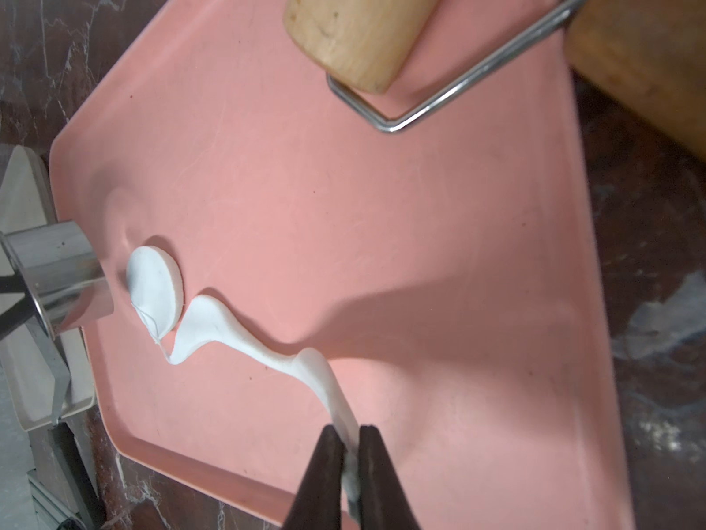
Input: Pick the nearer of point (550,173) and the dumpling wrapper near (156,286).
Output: point (550,173)
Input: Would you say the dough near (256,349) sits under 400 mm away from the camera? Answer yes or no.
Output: Yes
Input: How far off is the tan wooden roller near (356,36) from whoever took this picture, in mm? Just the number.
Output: 83
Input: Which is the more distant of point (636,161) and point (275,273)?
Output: point (275,273)
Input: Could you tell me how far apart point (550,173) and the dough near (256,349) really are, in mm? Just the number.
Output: 153
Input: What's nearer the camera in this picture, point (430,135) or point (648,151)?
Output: point (648,151)
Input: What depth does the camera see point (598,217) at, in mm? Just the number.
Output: 91
